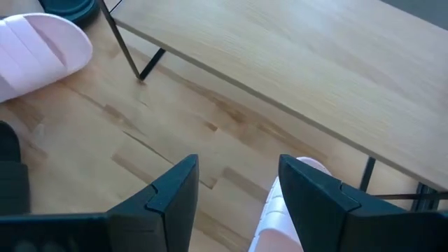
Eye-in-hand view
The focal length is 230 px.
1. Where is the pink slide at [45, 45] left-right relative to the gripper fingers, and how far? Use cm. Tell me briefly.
Around 27.1 cm left.
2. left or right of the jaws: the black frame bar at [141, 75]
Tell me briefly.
left
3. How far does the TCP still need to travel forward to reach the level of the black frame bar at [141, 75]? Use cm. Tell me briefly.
I'd say 30.2 cm.
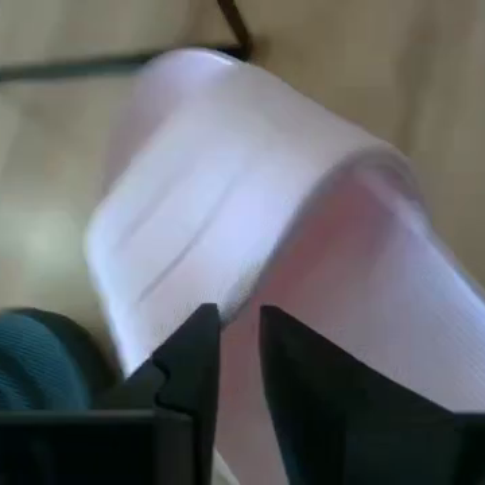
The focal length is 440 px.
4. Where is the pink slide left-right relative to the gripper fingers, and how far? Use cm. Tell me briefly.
Around 0.5 cm right.
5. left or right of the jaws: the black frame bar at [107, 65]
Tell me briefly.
left
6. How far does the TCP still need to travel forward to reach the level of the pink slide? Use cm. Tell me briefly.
I'd say 0.6 cm.
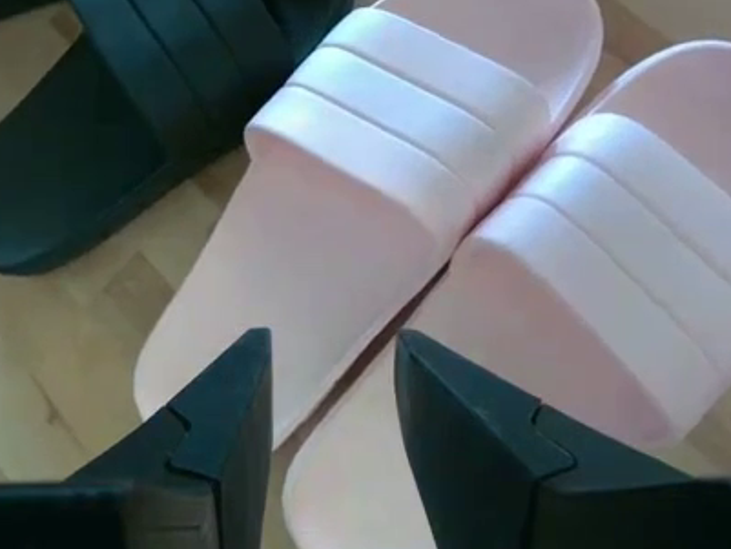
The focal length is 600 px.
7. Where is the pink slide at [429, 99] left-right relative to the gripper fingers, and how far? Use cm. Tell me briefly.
Around 4.0 cm right.
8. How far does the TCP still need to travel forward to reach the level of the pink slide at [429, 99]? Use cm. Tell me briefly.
I'd say 13.0 cm.
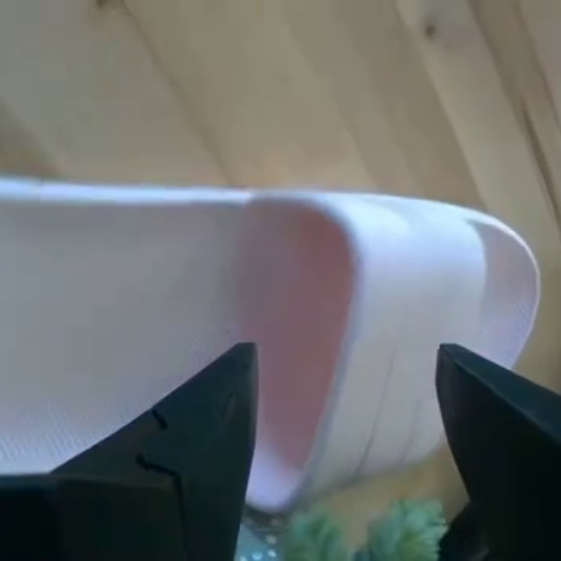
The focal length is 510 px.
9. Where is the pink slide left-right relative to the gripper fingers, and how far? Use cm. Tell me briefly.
Around 9.6 cm left.
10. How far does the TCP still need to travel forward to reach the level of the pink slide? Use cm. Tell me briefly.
I'd say 4.5 cm.
